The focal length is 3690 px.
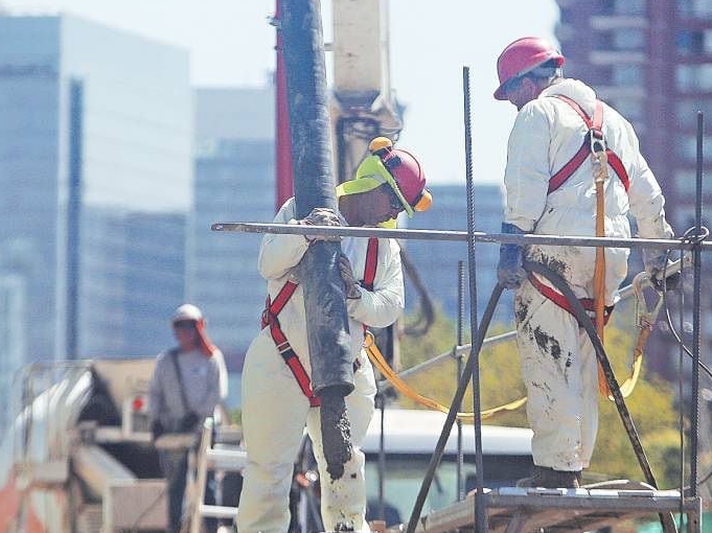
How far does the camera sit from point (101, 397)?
111 feet

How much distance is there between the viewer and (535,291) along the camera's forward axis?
15.1 metres

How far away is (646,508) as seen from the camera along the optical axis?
14326 millimetres

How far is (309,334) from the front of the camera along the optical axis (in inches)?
558

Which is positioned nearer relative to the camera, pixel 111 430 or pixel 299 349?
pixel 299 349

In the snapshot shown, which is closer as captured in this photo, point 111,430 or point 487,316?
point 487,316

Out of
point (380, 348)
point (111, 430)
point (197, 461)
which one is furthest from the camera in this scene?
point (111, 430)

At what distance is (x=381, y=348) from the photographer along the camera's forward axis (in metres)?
22.2

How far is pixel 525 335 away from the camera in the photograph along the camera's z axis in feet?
49.7

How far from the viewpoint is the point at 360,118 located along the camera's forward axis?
21.5 metres

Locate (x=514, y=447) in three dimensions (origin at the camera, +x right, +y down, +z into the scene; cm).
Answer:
(90, 103, 2101)

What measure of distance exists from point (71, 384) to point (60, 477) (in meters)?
1.84

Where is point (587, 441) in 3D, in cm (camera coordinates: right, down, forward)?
(94, 71, 1500)

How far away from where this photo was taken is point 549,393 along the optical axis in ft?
48.8

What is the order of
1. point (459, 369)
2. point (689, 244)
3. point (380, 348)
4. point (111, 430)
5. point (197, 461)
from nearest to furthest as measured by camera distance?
point (689, 244) → point (459, 369) → point (380, 348) → point (197, 461) → point (111, 430)

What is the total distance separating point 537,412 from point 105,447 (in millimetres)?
18689

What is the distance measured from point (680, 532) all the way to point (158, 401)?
1322 centimetres

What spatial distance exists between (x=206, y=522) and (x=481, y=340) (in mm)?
12016

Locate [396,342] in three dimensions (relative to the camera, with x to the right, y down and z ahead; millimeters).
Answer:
(249, 462, 22516)

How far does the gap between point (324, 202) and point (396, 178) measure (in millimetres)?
1333

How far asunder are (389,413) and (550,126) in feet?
30.2

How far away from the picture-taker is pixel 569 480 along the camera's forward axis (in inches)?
582
